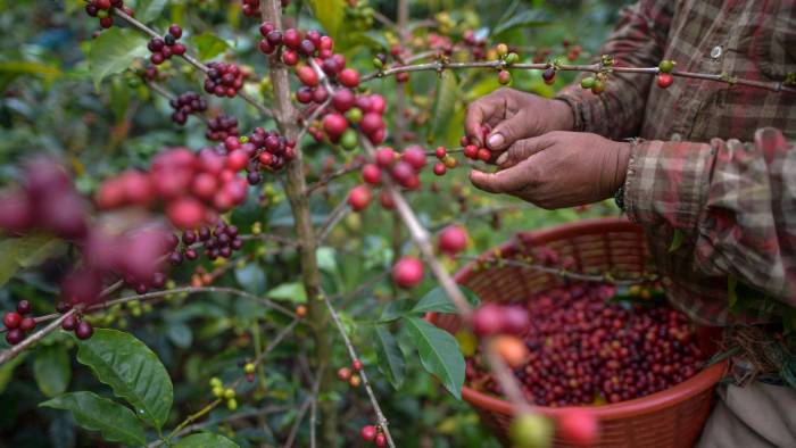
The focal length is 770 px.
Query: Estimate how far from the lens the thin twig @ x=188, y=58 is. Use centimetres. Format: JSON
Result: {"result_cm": 91.2}
